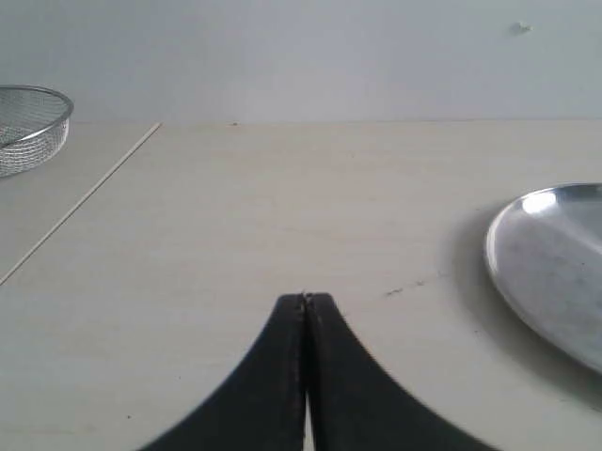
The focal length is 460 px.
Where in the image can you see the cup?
I'd need a view that shows the cup, and this one doesn't.
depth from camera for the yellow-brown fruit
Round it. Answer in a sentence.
The camera can't see the yellow-brown fruit from here.
Estimate the camera's range to the surface at (583, 350). Roughly is fine. Tell me briefly.
About 317 millimeters.
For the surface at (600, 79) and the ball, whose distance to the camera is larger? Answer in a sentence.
There isn't a ball in this view.
Give the pixel coordinates of the plate.
(556, 263)
How far away does the surface at (377, 284) sit from the point where this was shot? Roughly is fine. Tell me briefly.
About 393 millimeters from the camera.
